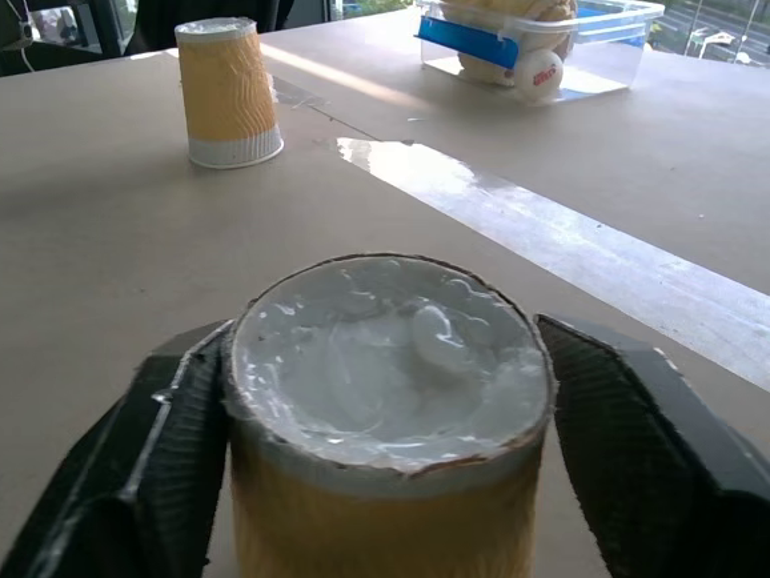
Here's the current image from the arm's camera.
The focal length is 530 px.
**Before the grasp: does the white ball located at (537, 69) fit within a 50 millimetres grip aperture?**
yep

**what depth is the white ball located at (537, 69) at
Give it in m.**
about 0.43 metres

